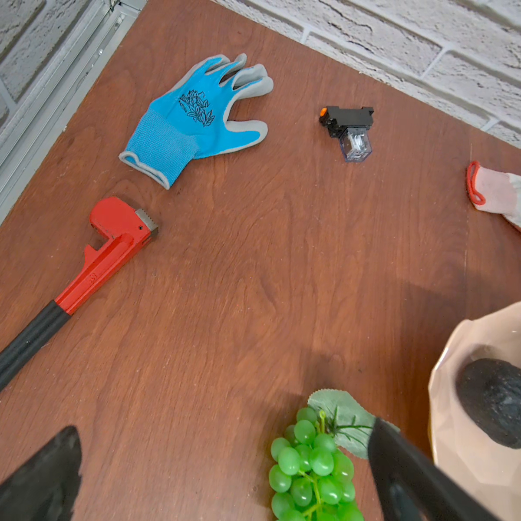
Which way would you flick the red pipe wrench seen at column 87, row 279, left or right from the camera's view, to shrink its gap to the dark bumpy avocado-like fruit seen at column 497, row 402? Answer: Right.
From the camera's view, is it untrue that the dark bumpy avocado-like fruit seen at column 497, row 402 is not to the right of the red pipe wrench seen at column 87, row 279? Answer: Yes.
